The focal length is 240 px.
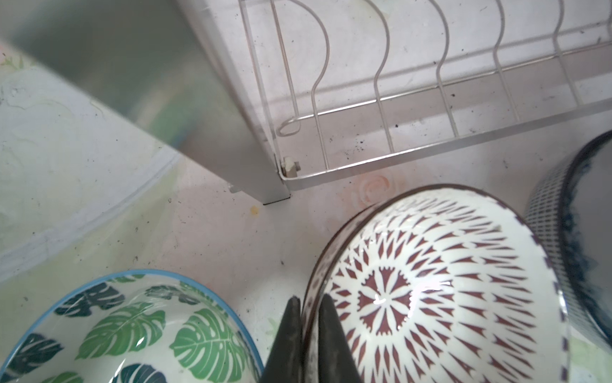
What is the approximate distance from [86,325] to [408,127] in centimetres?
22.1

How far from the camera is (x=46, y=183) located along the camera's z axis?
175 mm

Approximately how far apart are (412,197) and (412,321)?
0.253 feet

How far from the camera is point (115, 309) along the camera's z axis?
13.1cm

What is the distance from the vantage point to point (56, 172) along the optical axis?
176 millimetres

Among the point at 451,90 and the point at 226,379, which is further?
the point at 451,90

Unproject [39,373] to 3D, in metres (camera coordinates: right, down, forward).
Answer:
(-0.124, 0.079, 0.118)

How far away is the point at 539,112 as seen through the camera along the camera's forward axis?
0.175 metres

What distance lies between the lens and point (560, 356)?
9.9cm

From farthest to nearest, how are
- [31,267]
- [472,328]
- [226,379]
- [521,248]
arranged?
[31,267] > [226,379] > [472,328] > [521,248]

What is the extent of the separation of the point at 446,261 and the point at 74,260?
0.768ft

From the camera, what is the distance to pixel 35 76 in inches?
7.33

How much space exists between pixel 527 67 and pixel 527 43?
21mm

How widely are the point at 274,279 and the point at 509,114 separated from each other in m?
0.208

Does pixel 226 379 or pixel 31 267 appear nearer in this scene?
pixel 226 379

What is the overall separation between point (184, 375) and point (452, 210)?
17.1 centimetres

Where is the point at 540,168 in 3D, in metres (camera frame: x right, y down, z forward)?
(0.172, -0.016, 0.170)

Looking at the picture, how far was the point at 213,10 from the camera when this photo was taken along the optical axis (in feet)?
0.623

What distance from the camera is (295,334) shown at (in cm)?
7.5

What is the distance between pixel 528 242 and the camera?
3.77 inches

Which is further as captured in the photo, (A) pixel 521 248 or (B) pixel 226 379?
(B) pixel 226 379

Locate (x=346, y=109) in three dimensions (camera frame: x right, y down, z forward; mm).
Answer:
(30, -58, 177)

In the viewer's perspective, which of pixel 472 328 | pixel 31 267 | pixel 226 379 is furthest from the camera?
pixel 31 267
